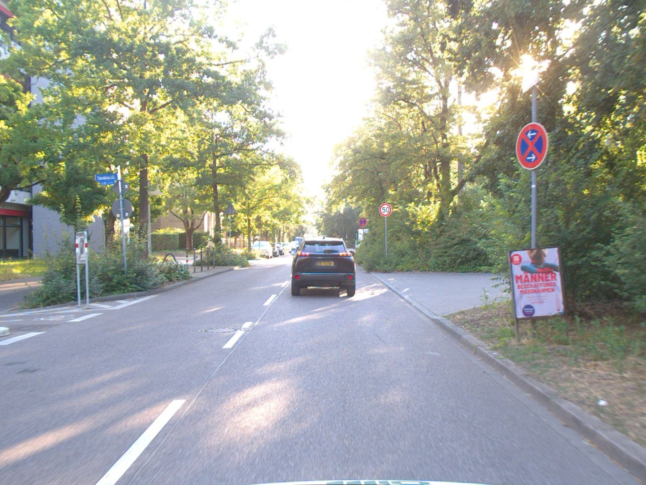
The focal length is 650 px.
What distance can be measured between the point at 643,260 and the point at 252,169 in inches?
1303

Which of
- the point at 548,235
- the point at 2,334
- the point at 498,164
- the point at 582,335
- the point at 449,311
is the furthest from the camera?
the point at 449,311

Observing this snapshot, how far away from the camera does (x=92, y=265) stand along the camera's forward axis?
17872 millimetres

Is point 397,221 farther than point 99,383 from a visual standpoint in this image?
Yes

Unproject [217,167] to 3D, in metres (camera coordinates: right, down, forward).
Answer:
(-6.17, -4.20, 38.48)

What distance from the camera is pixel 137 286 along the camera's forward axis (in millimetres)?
19094

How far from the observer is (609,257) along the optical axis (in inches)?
304

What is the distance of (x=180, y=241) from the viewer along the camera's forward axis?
255 ft

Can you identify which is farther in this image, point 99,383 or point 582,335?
point 582,335

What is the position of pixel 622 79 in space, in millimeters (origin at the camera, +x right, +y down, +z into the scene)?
(3874, -2005, 8302)

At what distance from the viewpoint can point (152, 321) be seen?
13.1 metres

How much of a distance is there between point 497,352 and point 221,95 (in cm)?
1682

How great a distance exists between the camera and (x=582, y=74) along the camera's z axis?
10255 millimetres

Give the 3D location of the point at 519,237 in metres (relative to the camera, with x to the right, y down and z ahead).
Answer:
(3.04, -0.08, 9.99)

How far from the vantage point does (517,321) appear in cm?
1021

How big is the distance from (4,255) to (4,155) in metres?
22.1

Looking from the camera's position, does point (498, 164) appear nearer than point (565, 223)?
No

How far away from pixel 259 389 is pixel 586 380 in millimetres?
3352

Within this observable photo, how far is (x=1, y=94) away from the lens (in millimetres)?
24764

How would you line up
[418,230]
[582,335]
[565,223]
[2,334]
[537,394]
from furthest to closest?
[418,230], [2,334], [565,223], [582,335], [537,394]

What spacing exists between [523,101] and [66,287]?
38.9ft

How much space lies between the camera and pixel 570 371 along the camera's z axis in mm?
6792

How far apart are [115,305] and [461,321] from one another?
921 centimetres
